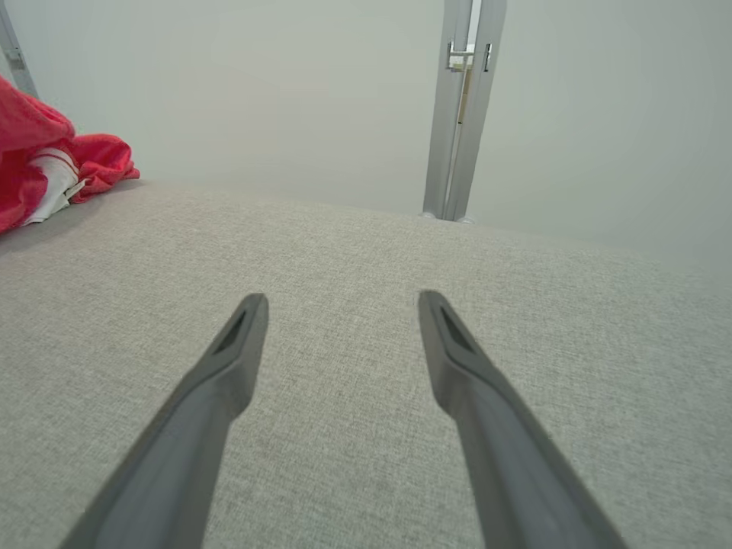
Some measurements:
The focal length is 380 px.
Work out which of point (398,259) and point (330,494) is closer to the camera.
It looks like point (330,494) is nearer.

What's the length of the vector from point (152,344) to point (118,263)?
It comes to 113 millimetres.

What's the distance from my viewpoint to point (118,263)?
Looks like 283 millimetres.

